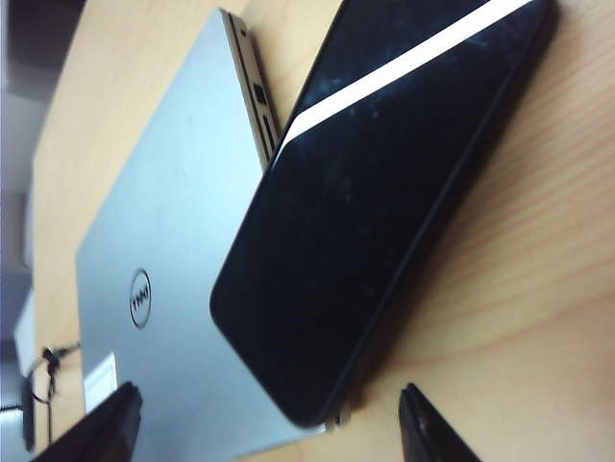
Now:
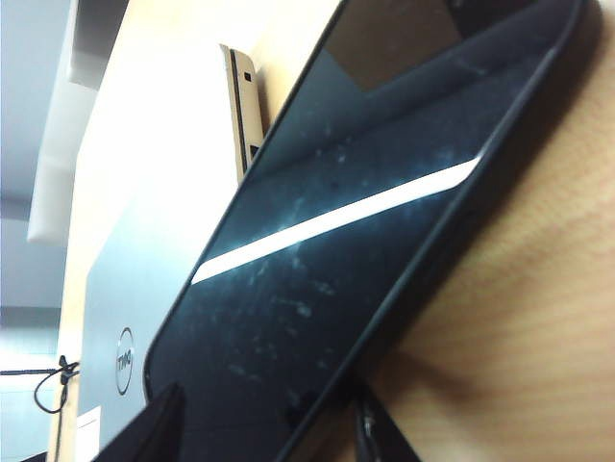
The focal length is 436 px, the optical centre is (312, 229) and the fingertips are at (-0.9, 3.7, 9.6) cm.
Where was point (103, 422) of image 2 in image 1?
[119, 363]
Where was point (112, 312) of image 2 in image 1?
[116, 266]
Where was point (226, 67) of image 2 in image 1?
[225, 26]
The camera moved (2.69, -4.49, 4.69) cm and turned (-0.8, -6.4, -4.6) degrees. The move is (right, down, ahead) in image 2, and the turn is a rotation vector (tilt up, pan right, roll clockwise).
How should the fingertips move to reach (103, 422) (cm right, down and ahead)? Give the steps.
Same point in image 1: (119, 363)
Lens distortion: small
Corrected for the turn = (119, 363) rotated by (0.8, 6.4, 4.6) degrees = (166, 338)
Disparity in y = 338 - 422 = -84 px
Pixels from centre = 338 - 229 = 109 px
Depth = (focal length * move down - pixels from centre * move ahead) / disparity = (436 * (-4.49) - 109 * 4.69) / (-84) = (-1957.64 - 511.21) / (-84) = -2468.85 / (-84) = 29.4 cm
Right of the camera = (x - centre x) * depth / focal length = (103 - 312) * 29.4 / 436 = -14.1 cm
Down from the camera = (y - centre y) * depth / focal length = (422 - 229) * 29.4 / 436 = 13.0 cm
Offset = (right, down, depth) - fingertips = (-14.1, 13.0, 29.4) - (-0.9, 3.7, 9.6) = (-13.2, 9.3, 19.8) cm
Between the fingers? no
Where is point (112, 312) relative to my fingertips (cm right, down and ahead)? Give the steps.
Same point in image 1: (116, 266)
Lens distortion: small
Corrected for the turn = (116, 266) rotated by (0.8, 6.4, 4.6) degrees = (170, 245)
Disparity in y = 245 - 312 = -67 px
Pixels from centre = 245 - 229 = 16 px
Depth = (focal length * move down - pixels from centre * move ahead) / disparity = (436 * (-4.49) - 16 * 4.69) / (-67) = (-1957.64 - 75.04) / (-67) = -2032.68 / (-67) = 30.3 cm
Right of the camera: about -13.8 cm
Down from the camera: about 5.7 cm
Offset = (right, down, depth) - fingertips = (-13.8, 5.7, 30.3) - (-0.9, 3.7, 9.6) = (-12.9, 2.0, 20.7) cm
Between the fingers? no
